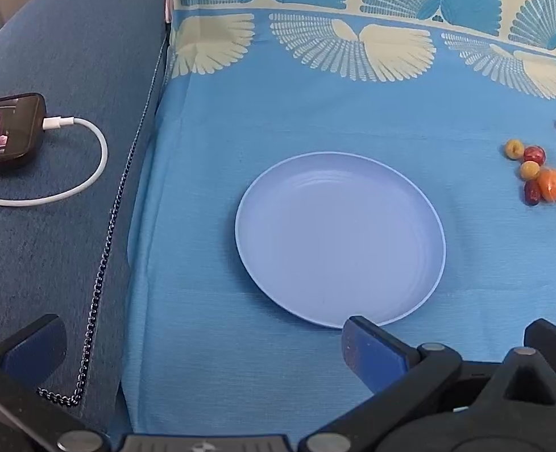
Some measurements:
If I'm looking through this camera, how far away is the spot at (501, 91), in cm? 57.6 cm
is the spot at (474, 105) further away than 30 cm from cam yes
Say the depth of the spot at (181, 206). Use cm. 41.3 cm
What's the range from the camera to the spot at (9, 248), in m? 0.224 m
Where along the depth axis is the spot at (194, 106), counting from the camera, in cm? 51.8 cm
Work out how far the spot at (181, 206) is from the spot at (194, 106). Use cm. 17.0 cm
